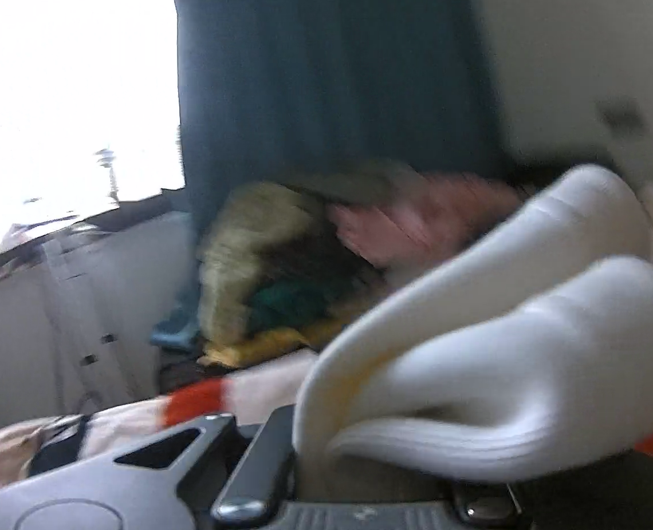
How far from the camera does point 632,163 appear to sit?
3.808ft

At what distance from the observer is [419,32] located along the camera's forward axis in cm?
163.9

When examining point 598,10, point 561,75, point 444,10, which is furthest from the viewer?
point 444,10

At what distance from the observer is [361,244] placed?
1.24m

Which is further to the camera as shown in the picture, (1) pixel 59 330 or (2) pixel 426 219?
(1) pixel 59 330

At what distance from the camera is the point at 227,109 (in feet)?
4.95

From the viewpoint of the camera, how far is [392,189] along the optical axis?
1.40 m

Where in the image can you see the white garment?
(520, 354)

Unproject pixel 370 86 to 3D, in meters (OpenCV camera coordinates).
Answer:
(0.166, -0.733, 1.632)

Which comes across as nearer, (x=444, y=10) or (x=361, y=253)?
(x=361, y=253)

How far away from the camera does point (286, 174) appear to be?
158.8 cm

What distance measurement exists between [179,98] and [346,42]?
70.1 cm

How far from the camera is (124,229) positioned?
5.292 ft

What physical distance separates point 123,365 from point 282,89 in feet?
4.01

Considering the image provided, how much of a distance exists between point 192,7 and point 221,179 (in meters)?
0.75

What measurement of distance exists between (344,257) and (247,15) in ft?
3.53

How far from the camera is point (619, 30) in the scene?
0.99m

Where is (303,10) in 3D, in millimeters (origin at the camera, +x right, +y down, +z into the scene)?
(-115, -1048, 1530)
